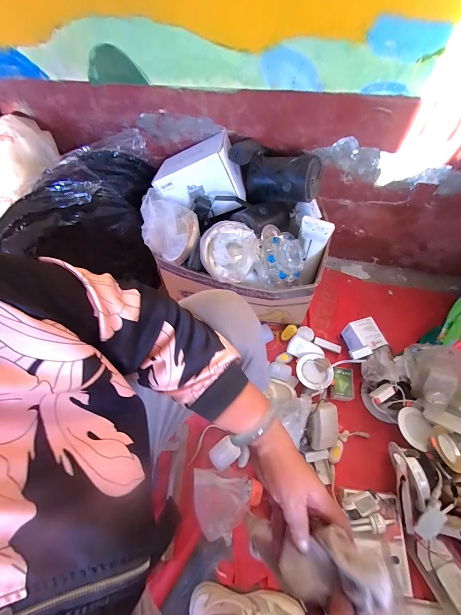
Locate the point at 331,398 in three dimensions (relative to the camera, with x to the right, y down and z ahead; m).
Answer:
(0.289, 0.260, 0.741)

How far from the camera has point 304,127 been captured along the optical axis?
0.594 metres

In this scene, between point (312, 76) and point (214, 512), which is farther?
point (214, 512)

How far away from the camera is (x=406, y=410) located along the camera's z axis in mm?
675

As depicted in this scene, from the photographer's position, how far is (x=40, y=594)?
0.156 metres

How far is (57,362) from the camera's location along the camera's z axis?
0.178 metres

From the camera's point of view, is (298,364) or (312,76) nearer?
(312,76)

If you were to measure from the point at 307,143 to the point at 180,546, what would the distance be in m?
0.994

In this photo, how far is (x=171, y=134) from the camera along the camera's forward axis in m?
0.710

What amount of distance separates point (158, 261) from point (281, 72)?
485 mm

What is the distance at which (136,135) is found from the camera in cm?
70.2

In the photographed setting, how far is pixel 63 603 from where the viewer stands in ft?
0.540

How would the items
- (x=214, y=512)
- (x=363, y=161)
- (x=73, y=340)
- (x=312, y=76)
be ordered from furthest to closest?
(x=363, y=161) → (x=214, y=512) → (x=312, y=76) → (x=73, y=340)

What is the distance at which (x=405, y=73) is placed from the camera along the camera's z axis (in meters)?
0.487

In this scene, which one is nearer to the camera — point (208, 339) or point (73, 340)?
point (73, 340)

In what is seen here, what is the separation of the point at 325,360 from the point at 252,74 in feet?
2.296

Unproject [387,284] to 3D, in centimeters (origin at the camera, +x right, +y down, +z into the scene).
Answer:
(55.6, -8.1, 91.8)

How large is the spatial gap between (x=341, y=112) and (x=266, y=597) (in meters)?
1.050

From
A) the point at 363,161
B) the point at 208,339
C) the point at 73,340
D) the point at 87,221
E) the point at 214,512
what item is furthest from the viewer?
the point at 87,221

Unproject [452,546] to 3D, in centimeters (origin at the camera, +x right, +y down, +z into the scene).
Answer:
(50.8, 54.6, 59.5)

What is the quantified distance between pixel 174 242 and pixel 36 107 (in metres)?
0.644

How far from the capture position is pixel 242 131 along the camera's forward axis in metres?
0.636

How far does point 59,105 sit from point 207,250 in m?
0.636
